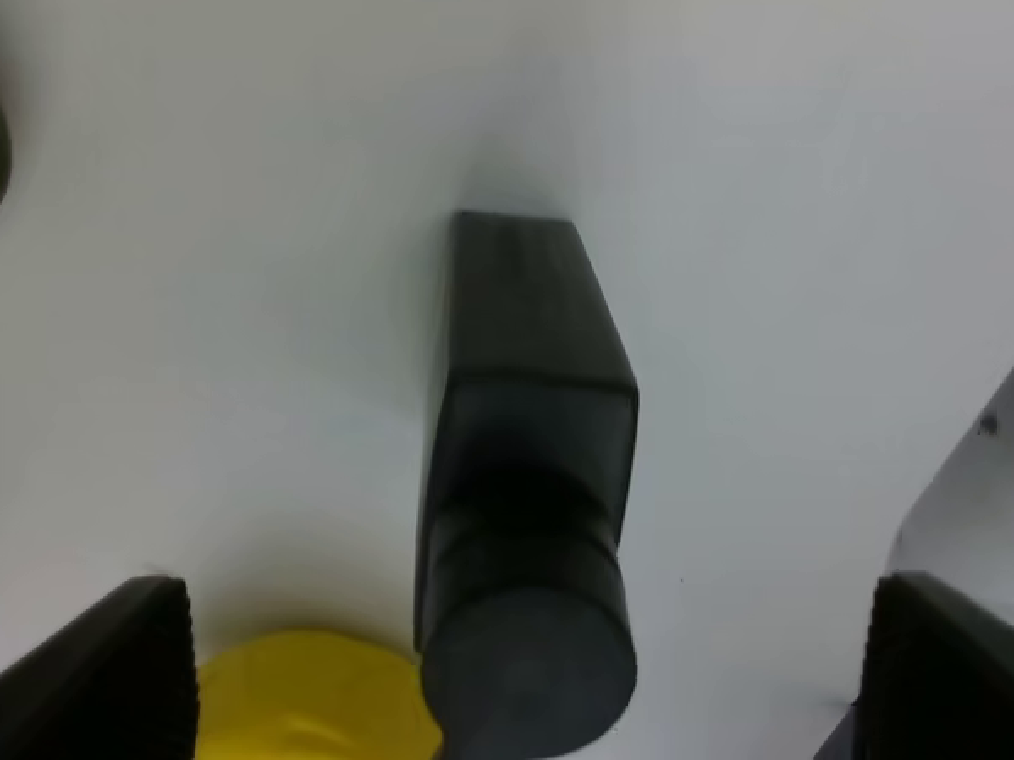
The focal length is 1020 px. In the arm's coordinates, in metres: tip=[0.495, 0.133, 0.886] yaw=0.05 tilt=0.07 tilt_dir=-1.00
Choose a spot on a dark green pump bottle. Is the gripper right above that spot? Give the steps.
Dark green pump bottle: at (535, 322)
Where the gripper would land: (510, 418)
Error right in the image ≈ 0.006 m
Error up in the image ≈ 0.005 m
Image right, in the arm's axes = (cos(yaw), sin(yaw)) = (cos(0.05), sin(0.05)) = (0.999, 0.050)
Image up, in the arm's axes = (-sin(yaw), cos(yaw)) = (-0.050, 0.999)
Move = error right × image right + error up × image up = 0.006 × (0.999, 0.050) + 0.005 × (-0.050, 0.999) = (0.006, 0.005) m
New position = tip + move = (0.495, 0.133) + (0.006, 0.005) = (0.501, 0.138) m
Distance to move = √(0.006² + 0.005²) = 0.008 m
Lined up (within 0.02 m)? 0.008 < 0.02, so yes
